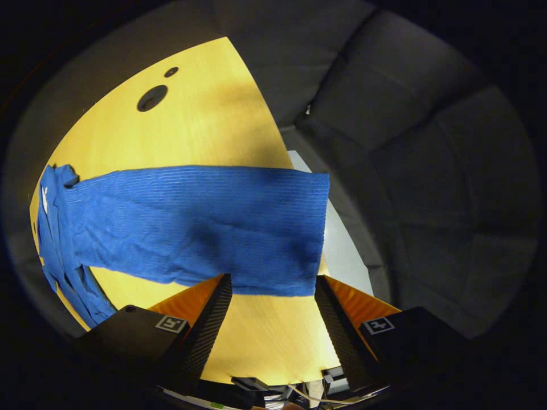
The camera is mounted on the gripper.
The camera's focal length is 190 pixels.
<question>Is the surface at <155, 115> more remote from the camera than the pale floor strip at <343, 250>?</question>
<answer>No.</answer>
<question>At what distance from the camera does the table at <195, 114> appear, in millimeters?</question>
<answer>The table at <195, 114> sits about 141 mm away.</answer>
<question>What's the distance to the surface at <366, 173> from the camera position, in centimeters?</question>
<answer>I'd say 61.3 cm.</answer>
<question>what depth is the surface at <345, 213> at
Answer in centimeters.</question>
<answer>It's 80.8 cm away.</answer>
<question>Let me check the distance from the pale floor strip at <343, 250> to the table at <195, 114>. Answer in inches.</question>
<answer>Close to 37.6 in.</answer>
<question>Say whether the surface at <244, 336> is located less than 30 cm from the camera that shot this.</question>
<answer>Yes.</answer>
